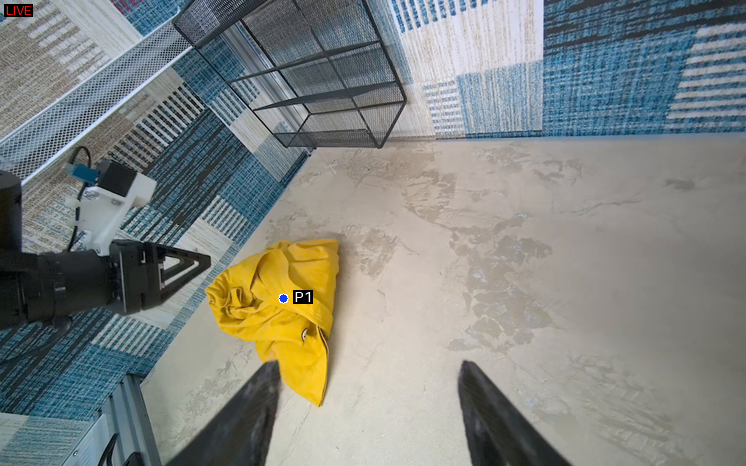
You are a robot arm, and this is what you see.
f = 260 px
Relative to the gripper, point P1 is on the left.
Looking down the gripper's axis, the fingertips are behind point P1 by 24.7 cm.
